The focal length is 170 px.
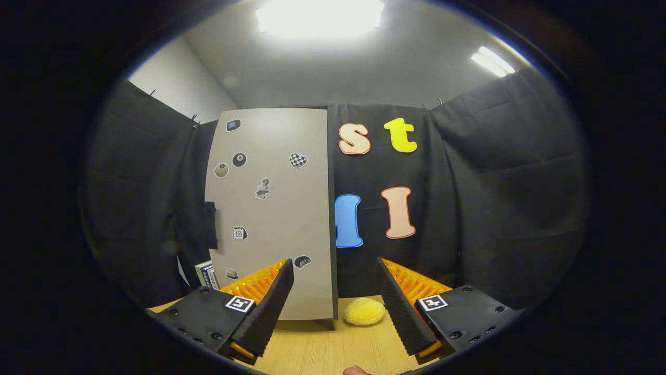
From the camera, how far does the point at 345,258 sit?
73.9cm

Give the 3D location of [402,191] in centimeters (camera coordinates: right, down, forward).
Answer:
(30.8, -1.3, 77.3)

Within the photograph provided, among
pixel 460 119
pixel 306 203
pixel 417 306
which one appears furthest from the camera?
pixel 460 119

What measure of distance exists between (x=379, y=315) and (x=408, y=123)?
1.060 meters

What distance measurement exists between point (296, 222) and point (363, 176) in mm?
537

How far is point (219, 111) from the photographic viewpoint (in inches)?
57.31

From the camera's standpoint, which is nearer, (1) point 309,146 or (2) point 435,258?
(1) point 309,146

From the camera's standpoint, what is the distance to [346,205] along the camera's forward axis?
76.5 centimetres

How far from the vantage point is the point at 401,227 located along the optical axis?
753 mm

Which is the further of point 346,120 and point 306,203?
point 346,120

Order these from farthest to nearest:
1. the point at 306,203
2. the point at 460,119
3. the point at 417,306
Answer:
the point at 460,119 → the point at 306,203 → the point at 417,306

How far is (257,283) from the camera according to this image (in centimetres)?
9.5

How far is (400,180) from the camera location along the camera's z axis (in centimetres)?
78.2

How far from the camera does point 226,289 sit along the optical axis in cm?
7.7

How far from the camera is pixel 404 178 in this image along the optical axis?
30.78 inches

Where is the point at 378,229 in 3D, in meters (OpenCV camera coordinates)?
(0.188, 0.188, 0.756)

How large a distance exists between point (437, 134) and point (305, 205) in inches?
33.99

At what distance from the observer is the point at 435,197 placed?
2.433 feet

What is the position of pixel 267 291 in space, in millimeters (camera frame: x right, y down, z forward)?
(-45, 72, 86)

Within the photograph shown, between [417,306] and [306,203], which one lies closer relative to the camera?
[417,306]

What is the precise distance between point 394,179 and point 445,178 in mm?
279

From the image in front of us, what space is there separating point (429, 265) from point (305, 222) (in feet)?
2.451

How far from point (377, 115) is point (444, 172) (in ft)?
1.649
